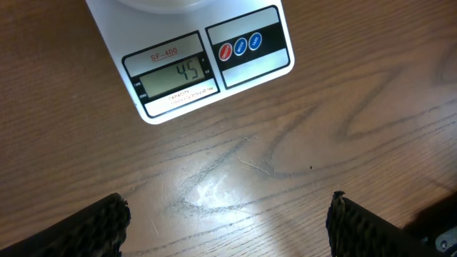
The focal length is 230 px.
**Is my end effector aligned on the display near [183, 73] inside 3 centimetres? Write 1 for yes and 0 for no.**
0

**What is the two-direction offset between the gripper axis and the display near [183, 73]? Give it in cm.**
left 4.0 and up 2.7

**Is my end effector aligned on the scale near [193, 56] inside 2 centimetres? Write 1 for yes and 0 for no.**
0

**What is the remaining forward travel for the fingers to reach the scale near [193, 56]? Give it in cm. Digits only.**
13.3

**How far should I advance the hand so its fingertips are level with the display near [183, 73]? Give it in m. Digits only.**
0.128

